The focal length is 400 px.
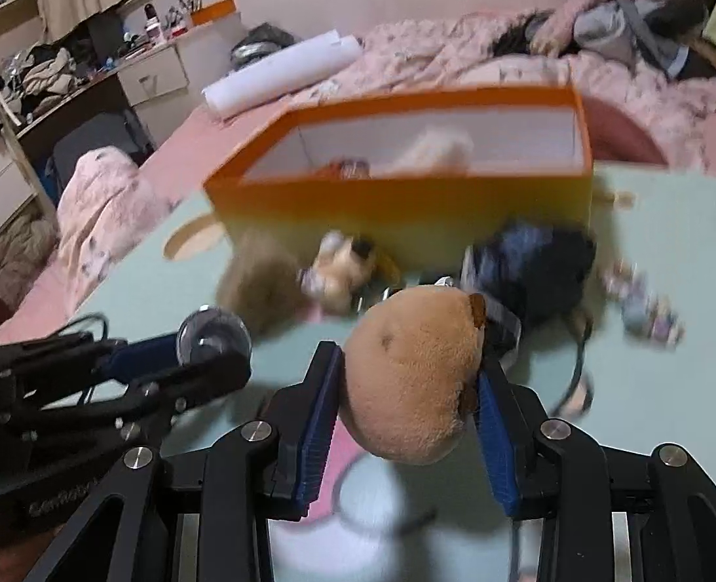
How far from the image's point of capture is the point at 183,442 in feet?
0.61

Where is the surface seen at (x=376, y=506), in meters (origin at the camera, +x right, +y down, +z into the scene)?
(0.005, 0.084, 0.141)

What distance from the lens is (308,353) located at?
0.677ft

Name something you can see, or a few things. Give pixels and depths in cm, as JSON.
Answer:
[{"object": "tan capybara plush", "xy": [414, 380], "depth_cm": 10.3}, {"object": "bead trinket", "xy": [643, 308], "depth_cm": 15.7}]

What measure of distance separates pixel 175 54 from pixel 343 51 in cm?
63.0

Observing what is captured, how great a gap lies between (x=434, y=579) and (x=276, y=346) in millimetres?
143

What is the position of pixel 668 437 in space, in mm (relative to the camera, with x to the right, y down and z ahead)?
(120, 62, 117)

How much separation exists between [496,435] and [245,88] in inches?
46.81

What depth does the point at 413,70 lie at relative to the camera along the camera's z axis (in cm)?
81.7

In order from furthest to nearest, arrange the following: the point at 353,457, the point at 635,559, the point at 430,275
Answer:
the point at 430,275
the point at 353,457
the point at 635,559

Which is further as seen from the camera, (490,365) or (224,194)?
(224,194)

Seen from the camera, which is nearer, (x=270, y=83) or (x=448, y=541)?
(x=448, y=541)

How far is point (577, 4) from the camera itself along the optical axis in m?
0.66

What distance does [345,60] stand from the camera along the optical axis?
1.06 metres

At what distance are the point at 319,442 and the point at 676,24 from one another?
100.4cm

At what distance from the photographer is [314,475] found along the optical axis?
7.8cm

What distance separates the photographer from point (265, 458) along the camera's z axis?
3.00 inches

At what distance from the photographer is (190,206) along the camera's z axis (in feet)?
1.20
